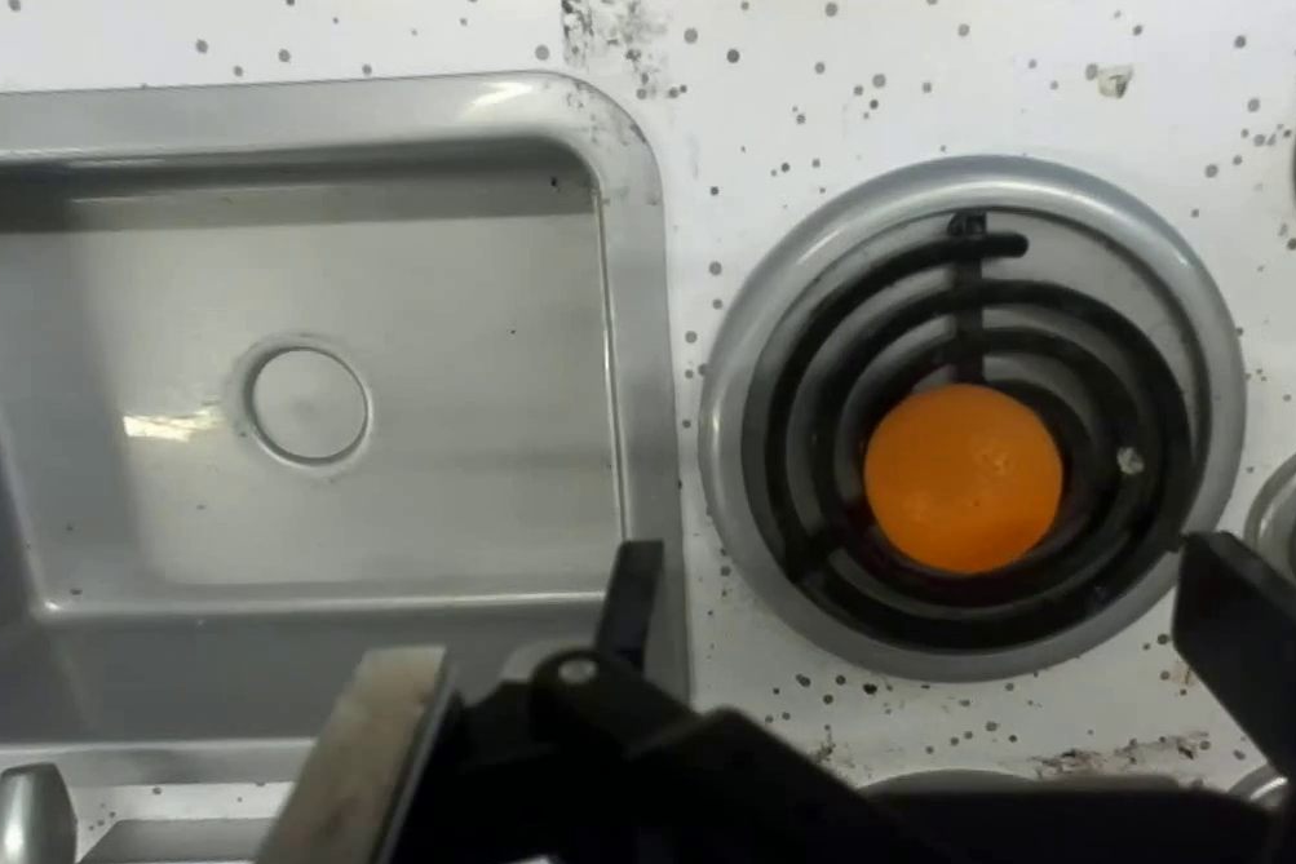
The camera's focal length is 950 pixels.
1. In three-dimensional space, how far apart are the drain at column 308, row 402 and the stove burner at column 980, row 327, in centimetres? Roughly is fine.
22 centimetres.
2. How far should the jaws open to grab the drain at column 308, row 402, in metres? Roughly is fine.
0.04 metres.
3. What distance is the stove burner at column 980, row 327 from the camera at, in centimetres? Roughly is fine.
22 centimetres.
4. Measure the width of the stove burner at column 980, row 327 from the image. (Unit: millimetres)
99 millimetres.
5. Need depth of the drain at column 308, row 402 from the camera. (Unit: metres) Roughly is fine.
0.31 metres.
